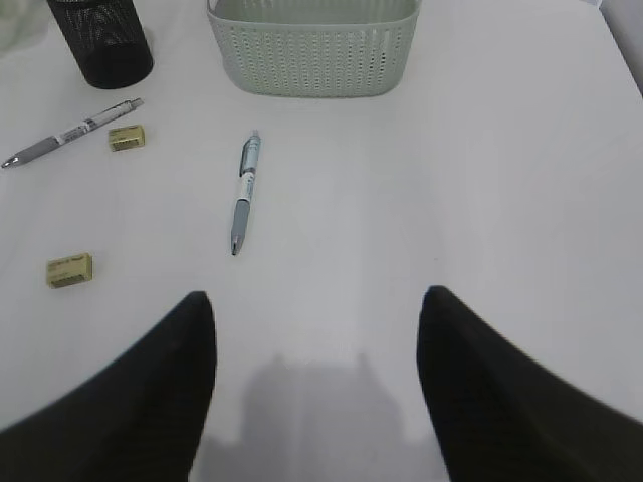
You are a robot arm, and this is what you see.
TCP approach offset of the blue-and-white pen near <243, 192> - 30.4 cm
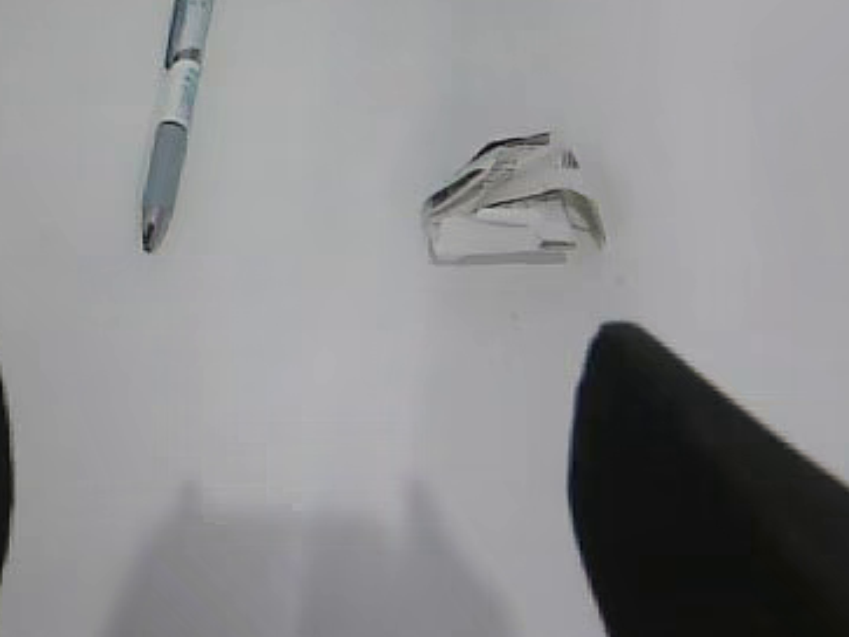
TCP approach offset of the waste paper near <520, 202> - 26.2 cm
